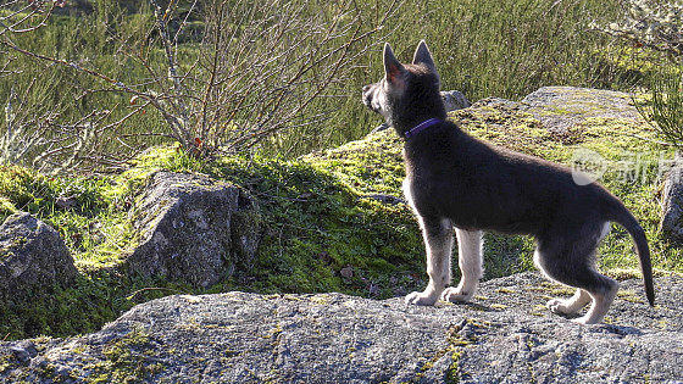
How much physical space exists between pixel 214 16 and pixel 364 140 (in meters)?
2.57

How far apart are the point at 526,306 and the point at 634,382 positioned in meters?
2.70

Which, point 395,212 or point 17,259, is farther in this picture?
point 395,212

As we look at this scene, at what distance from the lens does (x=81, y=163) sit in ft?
44.9

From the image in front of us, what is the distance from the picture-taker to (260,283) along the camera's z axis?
10.3 metres

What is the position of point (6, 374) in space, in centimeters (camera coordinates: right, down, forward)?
(-112, 61, 613)

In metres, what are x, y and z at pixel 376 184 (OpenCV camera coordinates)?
(0.24, -0.05, 12.70)

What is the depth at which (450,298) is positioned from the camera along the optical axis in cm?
849

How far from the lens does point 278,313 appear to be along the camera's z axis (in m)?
6.94

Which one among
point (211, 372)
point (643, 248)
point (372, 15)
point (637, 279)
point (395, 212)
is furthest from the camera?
point (372, 15)

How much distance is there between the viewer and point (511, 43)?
65.8 ft

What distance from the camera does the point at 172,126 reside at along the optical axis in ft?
37.3

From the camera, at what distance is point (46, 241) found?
29.1ft

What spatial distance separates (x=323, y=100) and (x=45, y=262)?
8.66 m

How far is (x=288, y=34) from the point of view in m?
13.7

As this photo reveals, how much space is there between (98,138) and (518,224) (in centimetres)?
839

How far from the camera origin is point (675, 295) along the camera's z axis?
9216 millimetres

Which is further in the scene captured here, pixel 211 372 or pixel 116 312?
pixel 116 312

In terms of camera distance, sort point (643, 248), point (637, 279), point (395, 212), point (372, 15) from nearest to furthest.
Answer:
1. point (643, 248)
2. point (637, 279)
3. point (395, 212)
4. point (372, 15)

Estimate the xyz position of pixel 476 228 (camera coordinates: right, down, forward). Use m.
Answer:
(0.62, 0.17, 8.42)

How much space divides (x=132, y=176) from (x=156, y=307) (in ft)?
14.3

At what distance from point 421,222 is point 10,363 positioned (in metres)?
2.94

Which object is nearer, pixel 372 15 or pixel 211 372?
pixel 211 372
